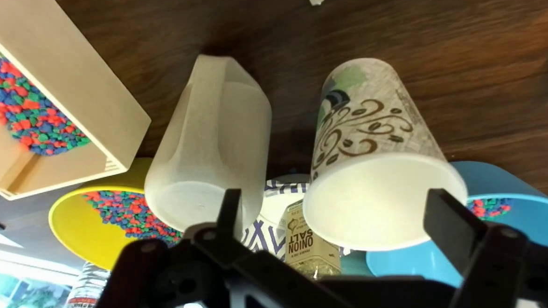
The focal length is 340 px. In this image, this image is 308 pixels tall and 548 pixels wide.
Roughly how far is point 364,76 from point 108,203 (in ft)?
0.941

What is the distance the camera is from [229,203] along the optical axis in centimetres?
14.1

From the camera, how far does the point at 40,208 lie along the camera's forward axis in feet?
1.400

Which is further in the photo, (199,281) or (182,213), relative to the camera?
(182,213)

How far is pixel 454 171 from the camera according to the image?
0.545 feet

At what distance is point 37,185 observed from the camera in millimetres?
294

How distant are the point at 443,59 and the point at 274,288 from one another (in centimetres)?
22.6

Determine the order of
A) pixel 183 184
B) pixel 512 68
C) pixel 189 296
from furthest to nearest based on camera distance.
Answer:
pixel 512 68 → pixel 183 184 → pixel 189 296

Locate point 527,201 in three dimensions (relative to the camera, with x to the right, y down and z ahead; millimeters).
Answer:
(236, 44, 321)

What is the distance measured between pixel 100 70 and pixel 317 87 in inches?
6.61

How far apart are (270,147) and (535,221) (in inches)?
10.01

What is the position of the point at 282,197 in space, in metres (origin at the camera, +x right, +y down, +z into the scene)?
(0.010, 0.047, 0.371)

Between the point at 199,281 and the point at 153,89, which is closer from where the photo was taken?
the point at 199,281

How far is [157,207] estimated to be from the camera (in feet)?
0.729

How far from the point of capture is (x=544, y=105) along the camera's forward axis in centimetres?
27.0

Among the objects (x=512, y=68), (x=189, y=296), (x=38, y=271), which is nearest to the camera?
(x=189, y=296)

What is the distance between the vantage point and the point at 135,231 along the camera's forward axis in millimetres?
399

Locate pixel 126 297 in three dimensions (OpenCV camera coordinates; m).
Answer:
(-0.038, 0.037, 0.087)

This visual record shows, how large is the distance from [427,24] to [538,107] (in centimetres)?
12.4

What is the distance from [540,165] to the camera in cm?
31.7

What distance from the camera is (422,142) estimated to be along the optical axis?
0.172 m

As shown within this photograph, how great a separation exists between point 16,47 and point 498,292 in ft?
0.830

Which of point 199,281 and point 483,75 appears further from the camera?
point 483,75
